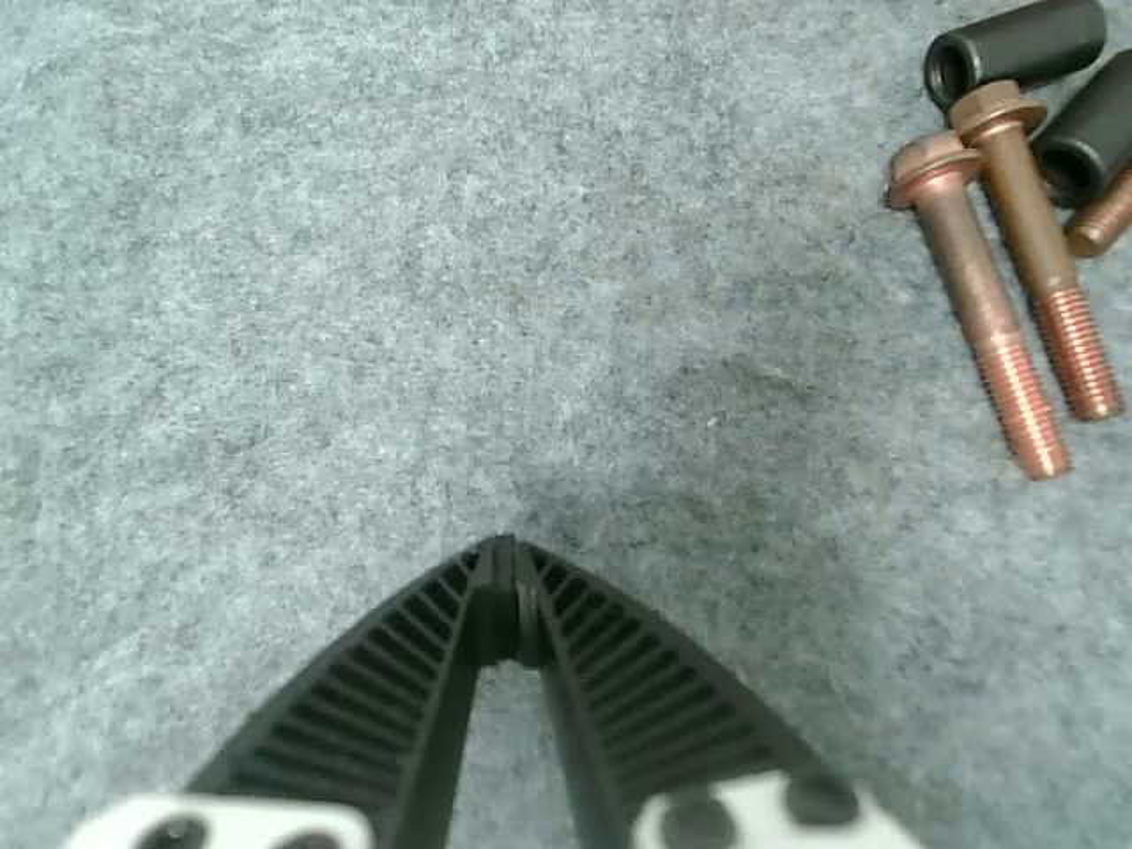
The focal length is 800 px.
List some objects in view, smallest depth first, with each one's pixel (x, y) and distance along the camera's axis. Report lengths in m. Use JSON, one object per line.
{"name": "black cylindrical sleeve", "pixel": [1088, 142], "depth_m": 0.166}
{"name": "copper flange bolt", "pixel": [931, 175], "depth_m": 0.170}
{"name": "copper flange bolt", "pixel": [994, 119], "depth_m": 0.171}
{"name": "copper flange bolt", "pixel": [1092, 232], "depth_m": 0.172}
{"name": "black cylindrical sleeve", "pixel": [1040, 41], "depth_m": 0.176}

